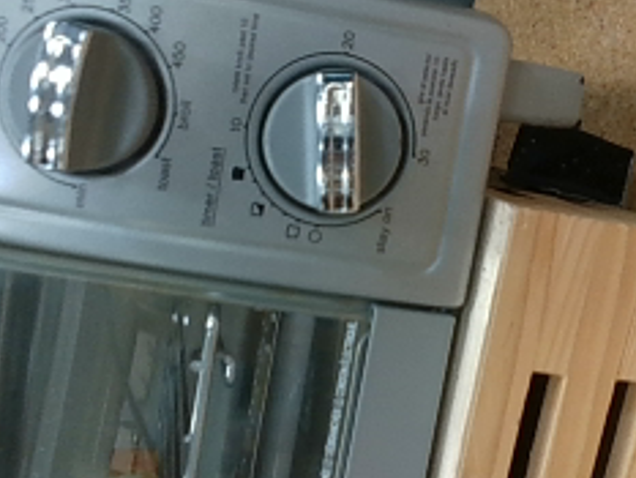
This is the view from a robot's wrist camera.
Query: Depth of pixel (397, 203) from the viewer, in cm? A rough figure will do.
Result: about 22 centimeters
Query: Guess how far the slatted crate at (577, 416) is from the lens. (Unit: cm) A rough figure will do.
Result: about 23 centimeters
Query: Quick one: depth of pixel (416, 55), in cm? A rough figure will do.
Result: about 21 centimeters
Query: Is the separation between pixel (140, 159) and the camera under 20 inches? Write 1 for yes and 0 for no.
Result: 1
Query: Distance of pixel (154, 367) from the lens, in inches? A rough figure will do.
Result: about 9 inches
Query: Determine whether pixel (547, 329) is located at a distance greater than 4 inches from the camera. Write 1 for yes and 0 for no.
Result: 1
